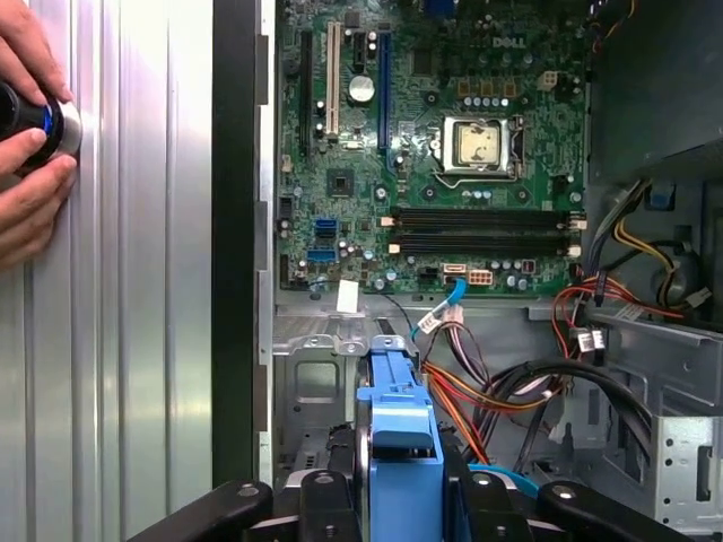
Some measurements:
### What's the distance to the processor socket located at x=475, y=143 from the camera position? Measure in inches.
13.8 inches or so.

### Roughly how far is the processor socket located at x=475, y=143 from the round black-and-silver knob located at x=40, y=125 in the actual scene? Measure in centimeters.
Straight line: 33.2 centimeters.

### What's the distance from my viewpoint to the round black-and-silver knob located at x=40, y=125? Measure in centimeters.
I'd say 33.3 centimeters.

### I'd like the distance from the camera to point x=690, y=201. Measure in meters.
Close to 0.369 meters.

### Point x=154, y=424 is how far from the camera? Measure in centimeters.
Close to 37.8 centimeters.

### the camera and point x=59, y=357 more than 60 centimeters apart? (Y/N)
N.

